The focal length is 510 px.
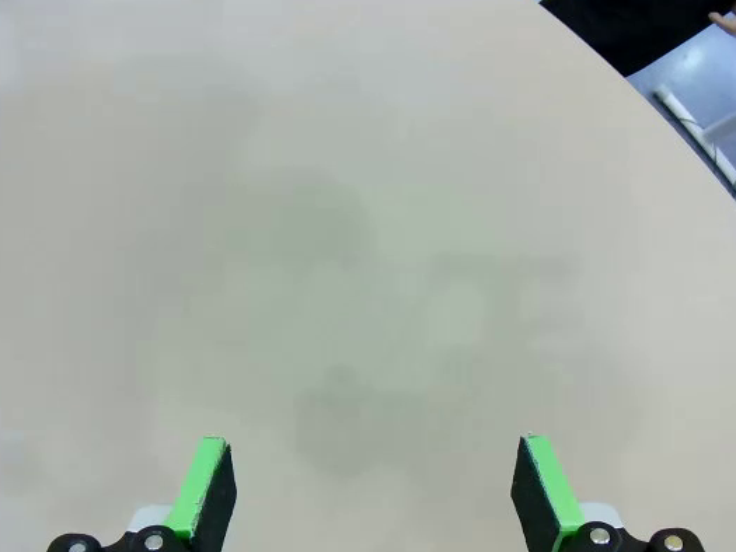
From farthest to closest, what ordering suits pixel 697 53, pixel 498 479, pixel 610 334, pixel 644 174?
pixel 697 53 → pixel 644 174 → pixel 610 334 → pixel 498 479

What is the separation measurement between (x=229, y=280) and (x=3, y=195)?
15.0 cm

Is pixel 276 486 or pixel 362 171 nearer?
pixel 276 486

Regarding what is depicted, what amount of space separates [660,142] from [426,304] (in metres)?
0.234

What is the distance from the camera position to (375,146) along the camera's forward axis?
0.285 m

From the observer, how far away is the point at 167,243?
0.831 ft

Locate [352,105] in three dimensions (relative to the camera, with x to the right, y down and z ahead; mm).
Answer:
(-9, -100, 287)

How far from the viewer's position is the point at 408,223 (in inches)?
11.02

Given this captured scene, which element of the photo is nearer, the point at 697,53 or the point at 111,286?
the point at 111,286

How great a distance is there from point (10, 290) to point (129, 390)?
0.299 ft

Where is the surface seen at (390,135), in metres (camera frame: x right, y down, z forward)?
(0.013, -0.082, 0.288)

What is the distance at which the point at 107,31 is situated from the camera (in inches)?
10.54

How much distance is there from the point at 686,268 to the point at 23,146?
445 mm

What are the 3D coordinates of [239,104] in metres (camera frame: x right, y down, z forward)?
(-0.073, -0.099, 0.274)

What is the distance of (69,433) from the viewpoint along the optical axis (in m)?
0.225

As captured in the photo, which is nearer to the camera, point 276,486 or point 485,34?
point 276,486

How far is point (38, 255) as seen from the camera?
238 mm

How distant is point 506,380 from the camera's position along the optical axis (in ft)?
0.903

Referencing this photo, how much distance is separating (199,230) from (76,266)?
0.072 m

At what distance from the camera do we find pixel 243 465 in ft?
0.788

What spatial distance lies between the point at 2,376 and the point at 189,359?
4.41 inches

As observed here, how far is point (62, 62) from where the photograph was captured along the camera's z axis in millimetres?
259

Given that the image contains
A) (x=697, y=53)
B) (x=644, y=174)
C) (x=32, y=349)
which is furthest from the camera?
(x=697, y=53)
